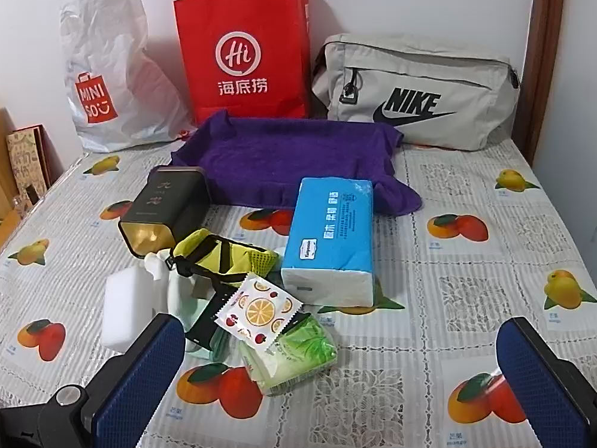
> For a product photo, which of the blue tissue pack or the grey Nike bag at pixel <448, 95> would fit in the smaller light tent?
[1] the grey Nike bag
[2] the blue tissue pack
2
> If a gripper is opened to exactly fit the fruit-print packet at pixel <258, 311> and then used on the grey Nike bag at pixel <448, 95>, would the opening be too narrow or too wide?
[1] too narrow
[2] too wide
1
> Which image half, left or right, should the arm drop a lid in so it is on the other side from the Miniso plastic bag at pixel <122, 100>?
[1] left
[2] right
2
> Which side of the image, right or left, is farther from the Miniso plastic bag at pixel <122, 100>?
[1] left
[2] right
2
